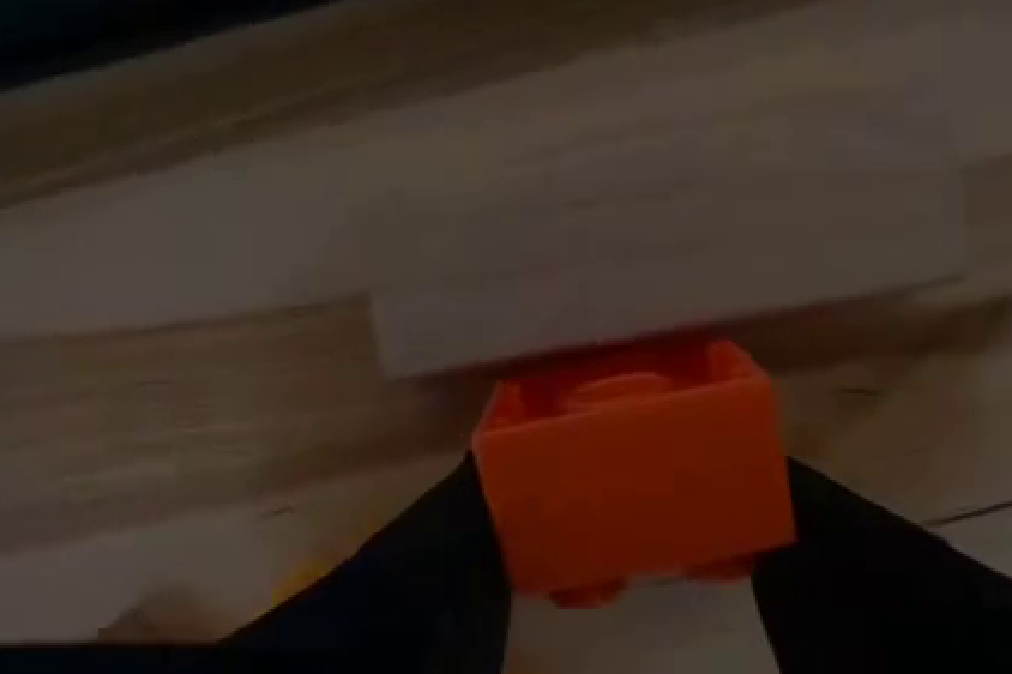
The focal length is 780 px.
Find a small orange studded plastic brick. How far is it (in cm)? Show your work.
Position in the image: (634, 461)
Edges: (485, 500), (781, 439)
Span in pixels = √((781 - 485)² + (500 - 439)²) = 302 px
True span ≈ 3.2 cm
Distance from the camera = focal length × true span / span in pixels = 780 × 3.2 / 302 = 8.3 cm
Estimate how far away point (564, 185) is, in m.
0.103
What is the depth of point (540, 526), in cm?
8.4
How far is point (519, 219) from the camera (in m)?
0.103
